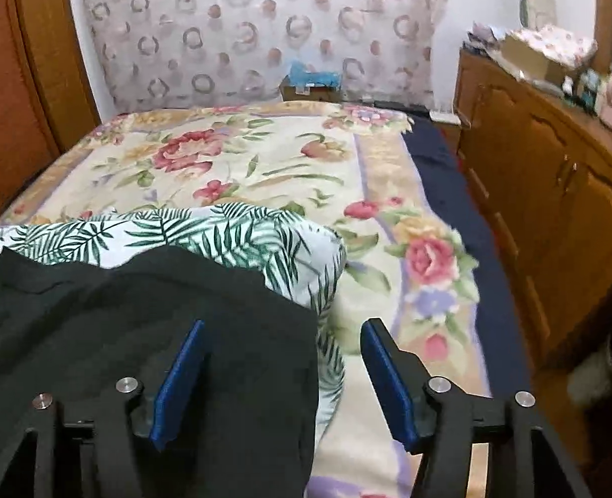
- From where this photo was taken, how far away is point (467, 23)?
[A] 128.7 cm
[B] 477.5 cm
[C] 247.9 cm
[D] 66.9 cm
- [A]
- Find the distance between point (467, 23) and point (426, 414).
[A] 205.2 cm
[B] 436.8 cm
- [A]
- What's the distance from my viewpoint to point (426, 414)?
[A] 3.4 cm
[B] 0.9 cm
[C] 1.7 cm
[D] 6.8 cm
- [D]
